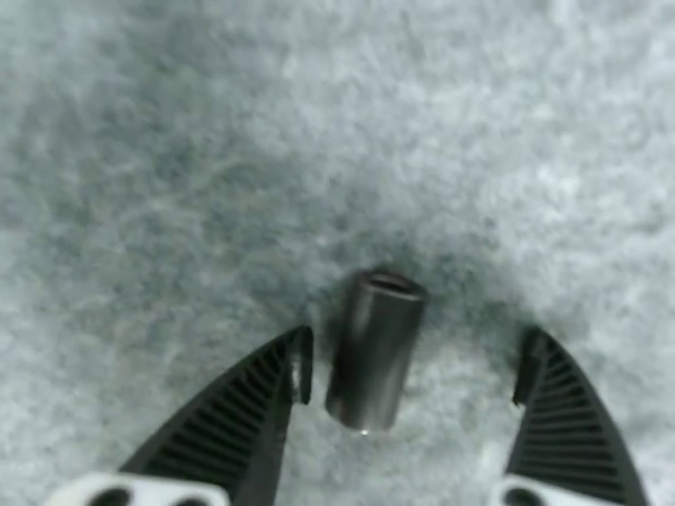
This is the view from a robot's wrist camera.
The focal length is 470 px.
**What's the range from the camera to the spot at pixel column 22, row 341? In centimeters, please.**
14.2 cm

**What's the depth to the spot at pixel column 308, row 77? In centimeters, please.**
11.7 cm

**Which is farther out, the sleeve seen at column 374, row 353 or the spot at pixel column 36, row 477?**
the spot at pixel column 36, row 477

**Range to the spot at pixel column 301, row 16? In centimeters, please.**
11.4 cm

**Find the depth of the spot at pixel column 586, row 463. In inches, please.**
3.4 in

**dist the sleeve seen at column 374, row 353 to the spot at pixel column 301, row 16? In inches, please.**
3.3 in

